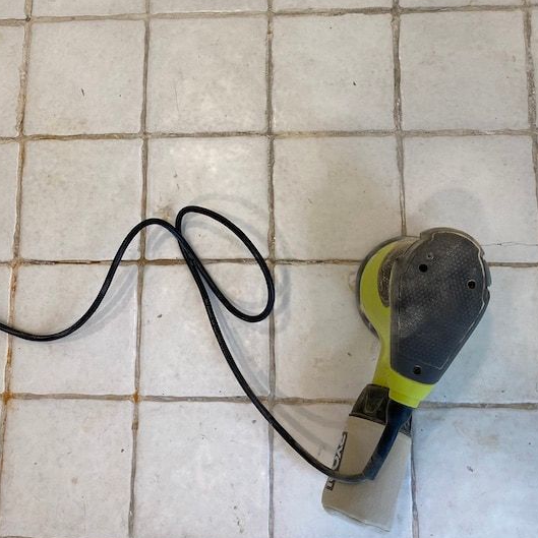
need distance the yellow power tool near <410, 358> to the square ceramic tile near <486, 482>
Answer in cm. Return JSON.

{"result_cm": 17.8}

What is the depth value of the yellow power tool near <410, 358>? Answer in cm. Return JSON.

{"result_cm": 87.3}

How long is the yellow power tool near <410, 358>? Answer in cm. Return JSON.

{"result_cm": 26.8}

